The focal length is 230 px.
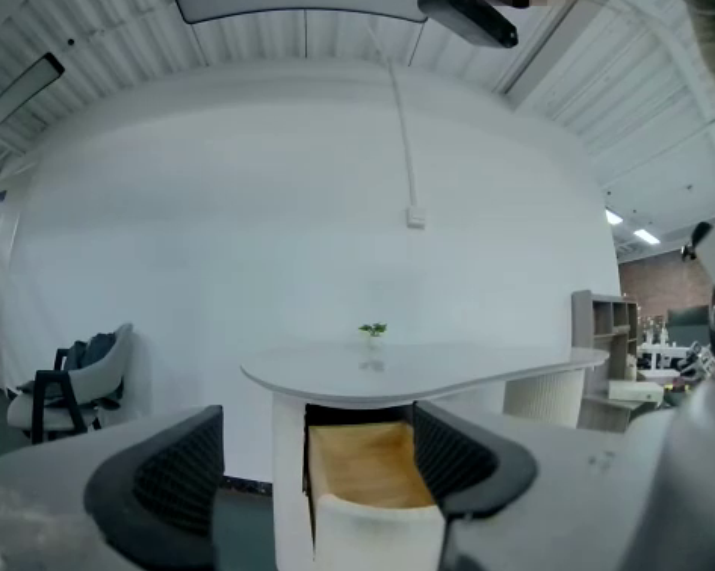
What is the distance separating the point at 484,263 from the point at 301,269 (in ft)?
2.87

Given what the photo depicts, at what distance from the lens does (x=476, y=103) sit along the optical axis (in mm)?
1289

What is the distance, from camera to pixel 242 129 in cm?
96.4

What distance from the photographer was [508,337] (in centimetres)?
106.2

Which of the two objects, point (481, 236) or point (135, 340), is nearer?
point (135, 340)

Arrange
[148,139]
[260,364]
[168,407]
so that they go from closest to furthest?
[260,364]
[168,407]
[148,139]

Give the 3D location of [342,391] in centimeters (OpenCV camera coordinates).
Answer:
(-1.9, 15.8, 31.8)

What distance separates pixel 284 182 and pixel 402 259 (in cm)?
64.2

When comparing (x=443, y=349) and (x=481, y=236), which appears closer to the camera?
(x=443, y=349)

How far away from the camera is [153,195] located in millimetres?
829

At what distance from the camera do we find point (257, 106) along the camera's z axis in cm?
99.8

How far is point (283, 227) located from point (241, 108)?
82.1 centimetres

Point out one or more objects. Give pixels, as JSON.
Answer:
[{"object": "drawer", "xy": [374, 533]}]

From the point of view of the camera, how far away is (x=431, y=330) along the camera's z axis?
98.7 cm

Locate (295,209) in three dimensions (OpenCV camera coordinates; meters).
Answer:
(-0.267, -0.342, 0.951)

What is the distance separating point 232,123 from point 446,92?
4.497 feet

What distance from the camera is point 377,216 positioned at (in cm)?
101.5

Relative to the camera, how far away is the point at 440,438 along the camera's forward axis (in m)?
0.09
